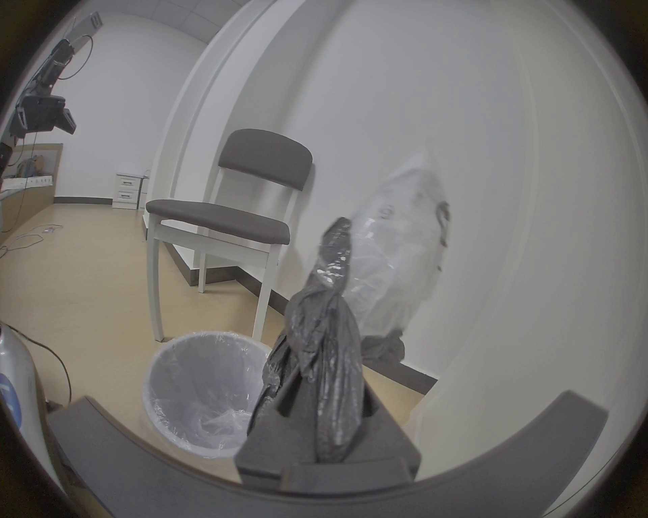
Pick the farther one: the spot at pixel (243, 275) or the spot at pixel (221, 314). spot at pixel (243, 275)
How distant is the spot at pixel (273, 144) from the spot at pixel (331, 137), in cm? 25.5
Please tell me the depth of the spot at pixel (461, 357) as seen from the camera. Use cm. 28.4
